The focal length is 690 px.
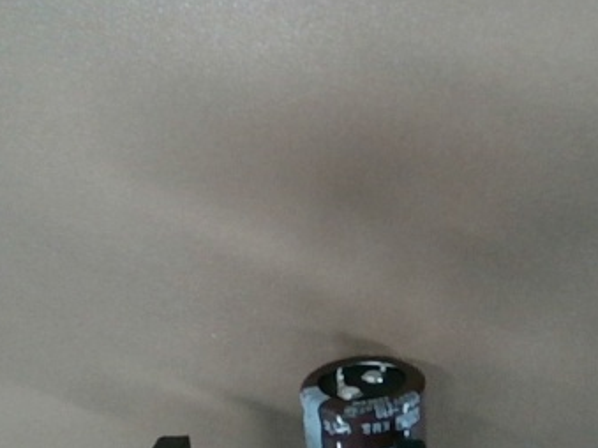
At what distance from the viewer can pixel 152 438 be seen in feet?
0.622

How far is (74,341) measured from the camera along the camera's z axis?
0.186m

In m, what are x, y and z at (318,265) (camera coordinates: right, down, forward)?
(0.005, 0.011, 0.173)

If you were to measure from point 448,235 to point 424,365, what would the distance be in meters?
0.036

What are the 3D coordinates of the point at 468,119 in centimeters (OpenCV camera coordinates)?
(4.0, -2.5, 16.1)

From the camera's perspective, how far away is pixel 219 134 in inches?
6.64

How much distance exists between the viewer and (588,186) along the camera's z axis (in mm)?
161

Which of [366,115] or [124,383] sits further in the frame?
[124,383]

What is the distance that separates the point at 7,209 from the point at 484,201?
121mm

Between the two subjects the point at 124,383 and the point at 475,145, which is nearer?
the point at 475,145

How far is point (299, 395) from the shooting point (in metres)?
0.182

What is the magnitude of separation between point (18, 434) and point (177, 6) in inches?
4.94

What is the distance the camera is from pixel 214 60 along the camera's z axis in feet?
0.541

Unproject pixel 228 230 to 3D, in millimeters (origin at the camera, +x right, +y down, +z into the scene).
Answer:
(-18, 2, 174)

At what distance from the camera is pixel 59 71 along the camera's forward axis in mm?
170

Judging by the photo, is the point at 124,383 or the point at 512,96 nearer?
the point at 512,96

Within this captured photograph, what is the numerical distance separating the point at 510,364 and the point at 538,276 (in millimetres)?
25

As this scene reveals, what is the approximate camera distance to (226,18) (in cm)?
16.2

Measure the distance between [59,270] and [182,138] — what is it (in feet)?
0.161

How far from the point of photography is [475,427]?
17.8 centimetres

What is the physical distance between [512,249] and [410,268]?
0.026 meters
